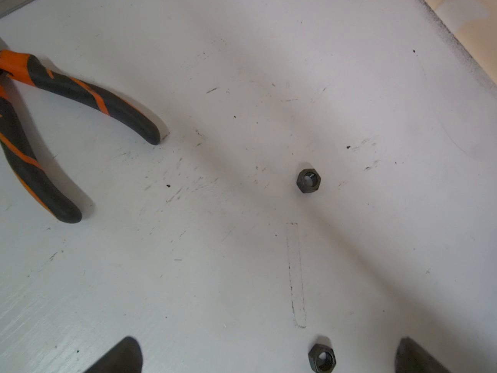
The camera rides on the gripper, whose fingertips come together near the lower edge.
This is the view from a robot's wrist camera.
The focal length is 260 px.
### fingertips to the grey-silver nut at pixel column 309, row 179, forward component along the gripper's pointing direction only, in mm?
roughly 178 millimeters

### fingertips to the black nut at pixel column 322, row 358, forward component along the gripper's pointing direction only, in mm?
roughly 87 millimeters

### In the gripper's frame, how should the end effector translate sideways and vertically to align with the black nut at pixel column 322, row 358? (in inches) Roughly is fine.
2 inches right, 5 inches down

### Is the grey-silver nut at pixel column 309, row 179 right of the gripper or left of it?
right

